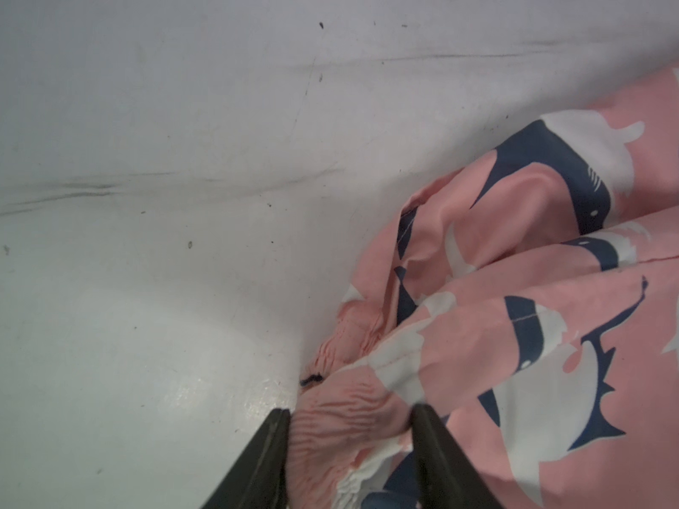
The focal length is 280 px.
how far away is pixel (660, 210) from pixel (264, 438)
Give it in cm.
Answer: 22.8 cm or so.
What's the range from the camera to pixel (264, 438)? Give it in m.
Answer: It's about 0.074 m away.
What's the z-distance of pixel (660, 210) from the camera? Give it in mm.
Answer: It's about 160 mm away.
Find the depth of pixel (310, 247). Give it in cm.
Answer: Roughly 14.3 cm from the viewpoint.
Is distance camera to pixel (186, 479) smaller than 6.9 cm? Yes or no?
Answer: no
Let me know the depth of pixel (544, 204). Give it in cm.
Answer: Pixel (544, 204) sits about 15.1 cm away.
